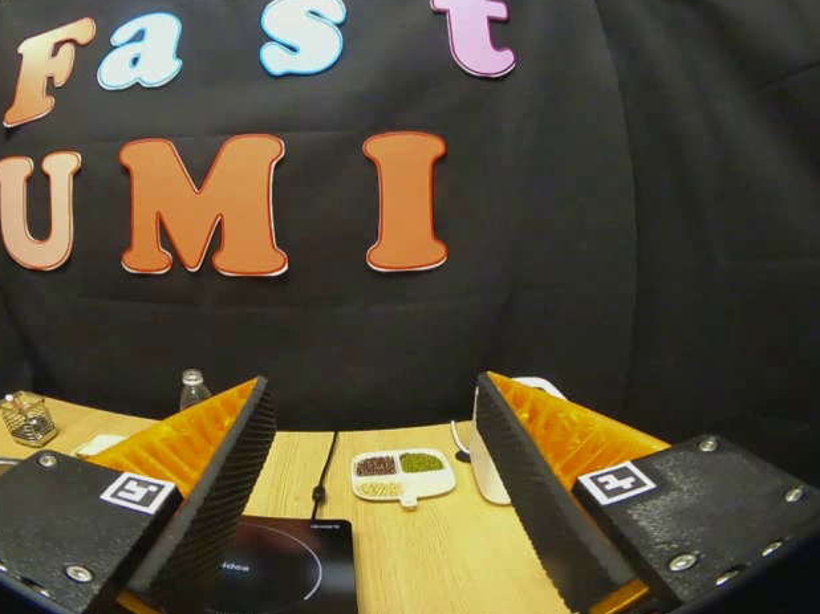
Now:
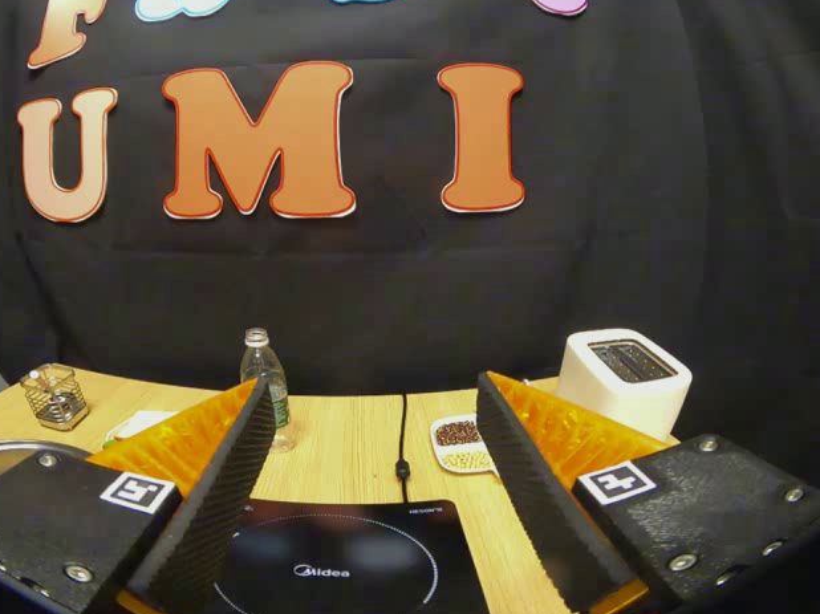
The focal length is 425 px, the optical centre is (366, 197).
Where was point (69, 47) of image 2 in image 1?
[40, 109]
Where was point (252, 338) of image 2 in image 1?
[189, 378]
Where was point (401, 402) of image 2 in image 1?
[332, 438]
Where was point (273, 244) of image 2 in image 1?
[217, 298]
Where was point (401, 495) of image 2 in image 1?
[313, 515]
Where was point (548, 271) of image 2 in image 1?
[470, 322]
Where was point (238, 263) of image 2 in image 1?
[186, 313]
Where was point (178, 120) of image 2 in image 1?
[132, 184]
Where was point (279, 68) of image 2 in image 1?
[220, 140]
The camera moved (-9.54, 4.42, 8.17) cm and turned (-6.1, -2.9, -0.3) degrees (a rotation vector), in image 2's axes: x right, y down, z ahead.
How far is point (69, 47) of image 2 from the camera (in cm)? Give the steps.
Same point in image 1: (40, 109)
Lens distortion: too large to triangulate
Depth ~ 73.1 cm
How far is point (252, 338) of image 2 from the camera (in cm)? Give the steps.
Same point in image 1: (189, 378)
Lens distortion: too large to triangulate
Depth ~ 52.0 cm
